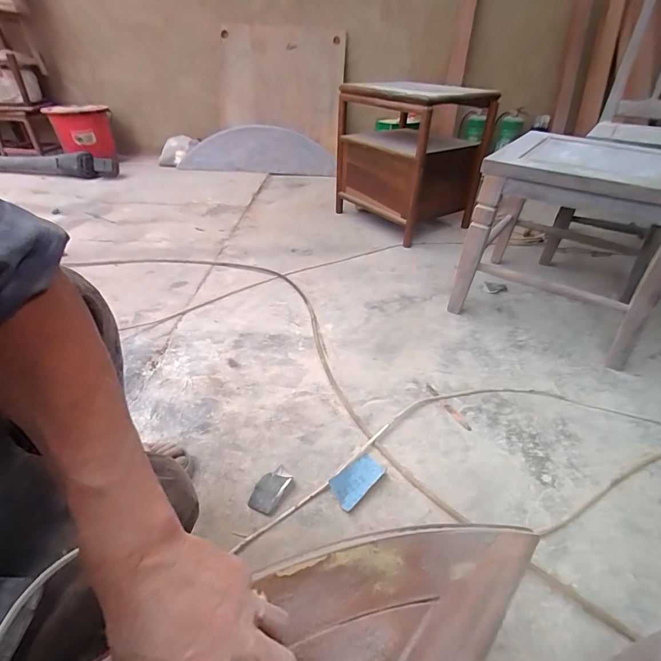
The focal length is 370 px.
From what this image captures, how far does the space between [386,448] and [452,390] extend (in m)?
0.252

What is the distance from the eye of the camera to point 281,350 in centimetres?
104.8

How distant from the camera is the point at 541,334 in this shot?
1095mm

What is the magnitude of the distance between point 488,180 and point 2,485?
1063 mm

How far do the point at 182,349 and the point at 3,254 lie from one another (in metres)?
0.853

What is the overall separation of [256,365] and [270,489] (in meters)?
0.367

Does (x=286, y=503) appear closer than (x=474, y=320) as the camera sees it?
Yes

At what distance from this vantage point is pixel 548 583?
585 mm

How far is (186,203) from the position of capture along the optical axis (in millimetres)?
2056

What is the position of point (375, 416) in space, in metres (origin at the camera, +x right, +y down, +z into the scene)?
(0.104, 0.198, 0.858)

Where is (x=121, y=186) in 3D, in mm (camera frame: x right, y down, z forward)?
(-1232, -847, 2193)

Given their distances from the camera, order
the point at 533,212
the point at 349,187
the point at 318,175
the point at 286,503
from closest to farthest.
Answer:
1. the point at 286,503
2. the point at 533,212
3. the point at 349,187
4. the point at 318,175

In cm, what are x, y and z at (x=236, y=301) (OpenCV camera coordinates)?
(-31.4, -9.8, 124.3)

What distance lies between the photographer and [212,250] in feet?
5.128

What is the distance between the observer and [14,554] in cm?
35.9

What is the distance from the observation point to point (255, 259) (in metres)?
1.492

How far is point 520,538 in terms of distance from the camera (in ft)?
1.542

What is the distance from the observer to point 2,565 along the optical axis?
0.350m

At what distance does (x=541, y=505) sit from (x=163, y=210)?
201.4 cm

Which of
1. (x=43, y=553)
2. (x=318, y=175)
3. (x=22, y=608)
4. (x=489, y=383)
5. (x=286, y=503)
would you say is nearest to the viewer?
(x=22, y=608)

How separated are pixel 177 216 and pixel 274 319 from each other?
1.091 meters

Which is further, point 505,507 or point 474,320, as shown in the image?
point 474,320
